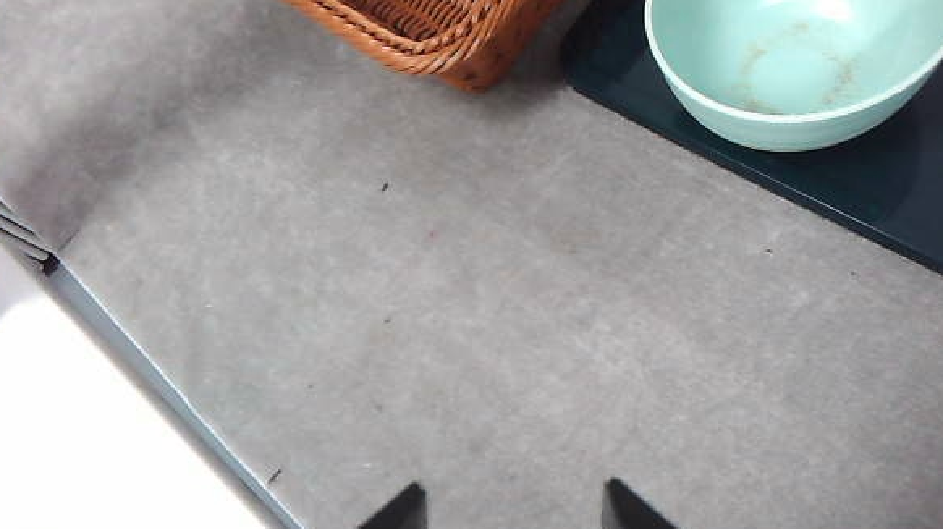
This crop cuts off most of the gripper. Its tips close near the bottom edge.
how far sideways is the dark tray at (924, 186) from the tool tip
The sideways correction needed to align the end effector with the dark tray is 171 mm right.

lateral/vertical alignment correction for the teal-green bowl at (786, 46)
The sideways and vertical offset from the gripper's axis to the teal-green bowl is 128 mm right and 72 mm up.

